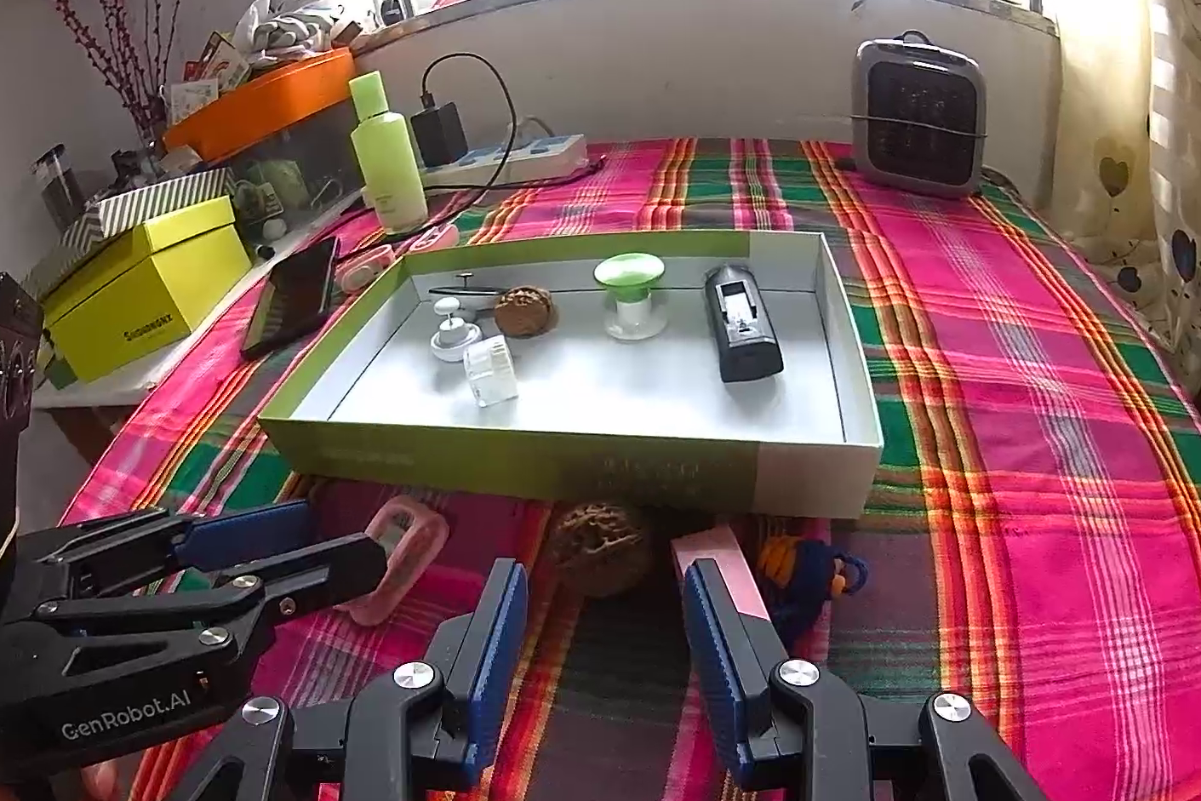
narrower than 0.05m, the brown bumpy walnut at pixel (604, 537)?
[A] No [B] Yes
B
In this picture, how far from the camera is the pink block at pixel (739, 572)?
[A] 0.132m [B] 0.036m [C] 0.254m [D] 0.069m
A
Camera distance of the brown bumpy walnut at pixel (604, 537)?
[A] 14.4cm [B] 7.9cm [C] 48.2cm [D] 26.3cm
A
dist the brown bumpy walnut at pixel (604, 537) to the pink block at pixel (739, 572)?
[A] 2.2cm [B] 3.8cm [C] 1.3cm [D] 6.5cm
B
